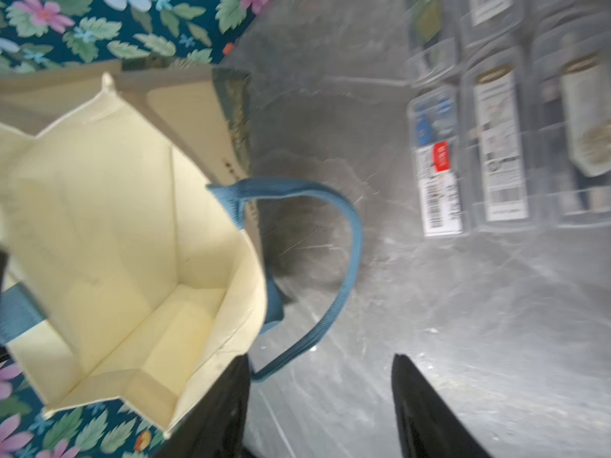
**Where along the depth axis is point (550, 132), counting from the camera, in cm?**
18.2cm

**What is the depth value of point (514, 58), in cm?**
19.5cm

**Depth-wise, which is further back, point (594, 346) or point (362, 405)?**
point (362, 405)

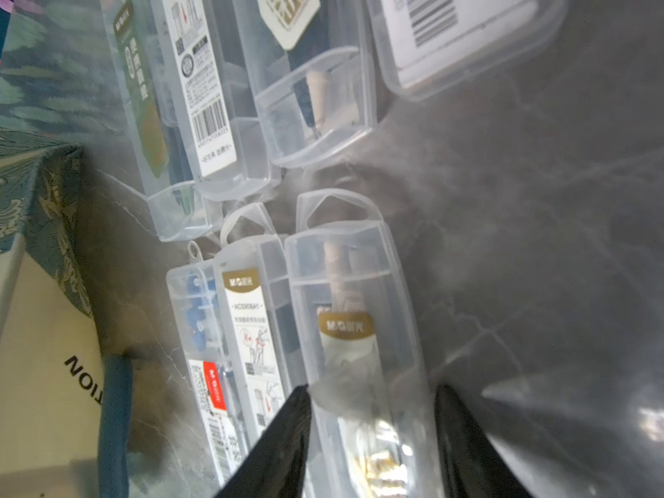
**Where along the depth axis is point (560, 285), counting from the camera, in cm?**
6.8cm

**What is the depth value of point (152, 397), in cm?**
25.6cm

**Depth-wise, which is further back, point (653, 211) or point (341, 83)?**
point (341, 83)

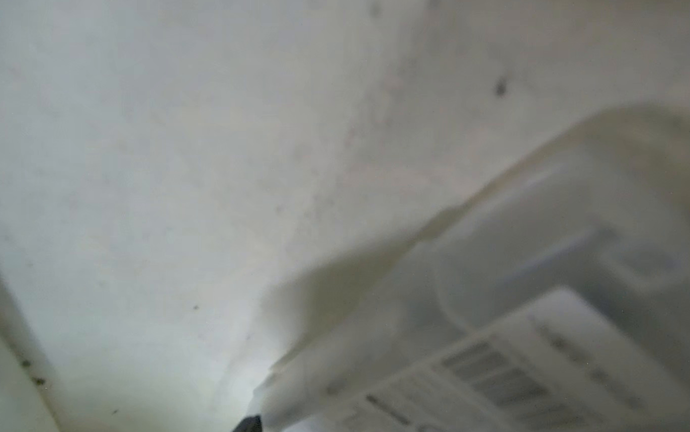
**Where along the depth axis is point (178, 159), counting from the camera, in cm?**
5.9cm

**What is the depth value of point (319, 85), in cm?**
4.9cm

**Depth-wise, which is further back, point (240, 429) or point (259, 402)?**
point (259, 402)

